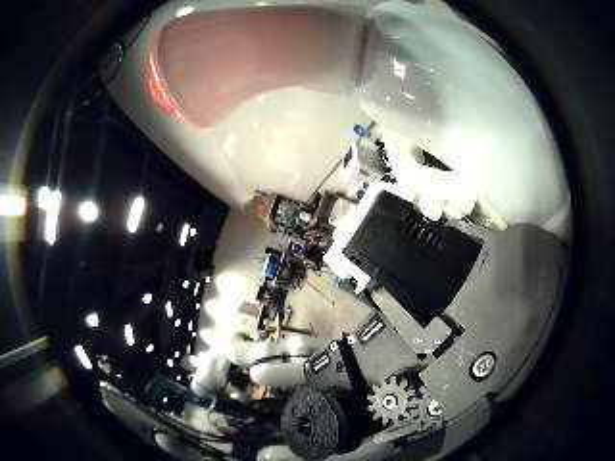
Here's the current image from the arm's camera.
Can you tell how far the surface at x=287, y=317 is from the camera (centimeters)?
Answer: approx. 399.2 centimeters
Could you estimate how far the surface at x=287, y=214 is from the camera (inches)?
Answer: approx. 65.9 inches
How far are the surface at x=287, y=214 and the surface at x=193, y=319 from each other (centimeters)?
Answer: approx. 664.4 centimeters
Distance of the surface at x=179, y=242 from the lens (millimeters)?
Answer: approx. 3142 millimeters
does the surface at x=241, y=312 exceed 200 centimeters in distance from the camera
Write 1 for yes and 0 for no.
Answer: 1
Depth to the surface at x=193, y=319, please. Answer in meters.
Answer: approx. 4.397 meters
